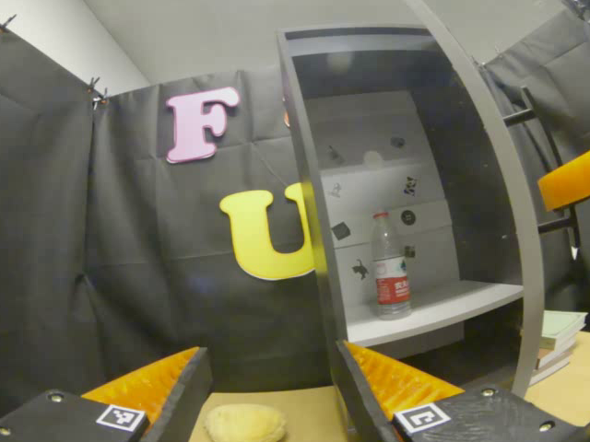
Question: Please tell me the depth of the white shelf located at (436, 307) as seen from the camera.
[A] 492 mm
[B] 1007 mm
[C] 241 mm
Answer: A

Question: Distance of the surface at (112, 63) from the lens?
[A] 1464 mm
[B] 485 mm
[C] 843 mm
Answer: A

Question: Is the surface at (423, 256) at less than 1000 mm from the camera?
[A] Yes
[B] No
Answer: A

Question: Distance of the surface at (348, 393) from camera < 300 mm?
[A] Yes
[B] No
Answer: A

